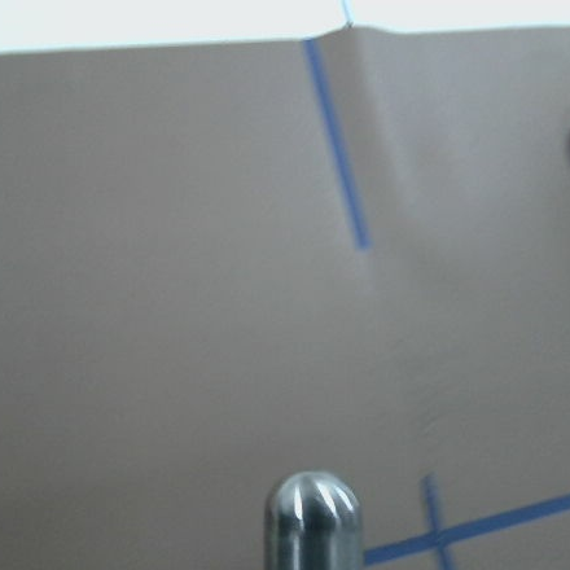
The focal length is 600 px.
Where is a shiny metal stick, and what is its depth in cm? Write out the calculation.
Pixel: (314, 514)
Opposite edges: (266, 546), (360, 546)
Size in the image = 360 - 266 = 94 px
Physical size ~ 2.4 cm
Distance = focal length * physical size / size in the image = 600 * 2.4 / 94 = 15.3 cm
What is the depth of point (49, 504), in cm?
35.8
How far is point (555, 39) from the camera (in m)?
0.556
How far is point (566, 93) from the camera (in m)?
0.537
